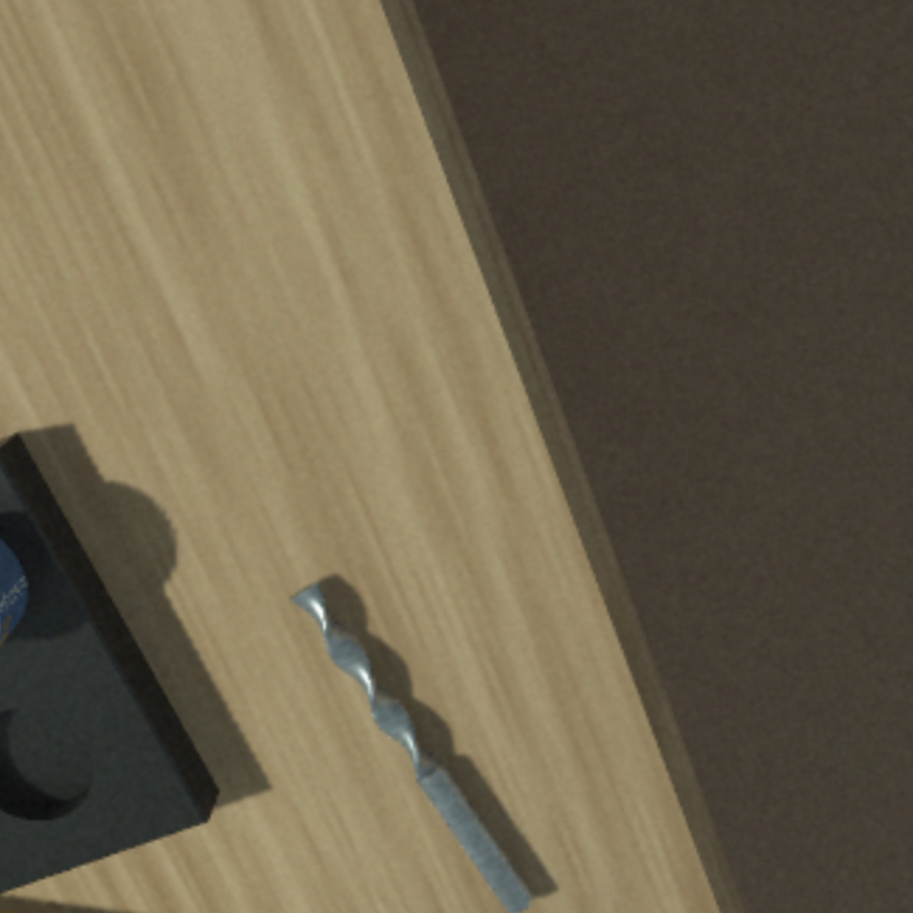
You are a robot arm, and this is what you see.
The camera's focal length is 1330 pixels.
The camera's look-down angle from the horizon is 71 deg.
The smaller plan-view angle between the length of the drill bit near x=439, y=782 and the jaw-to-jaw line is 60 deg.
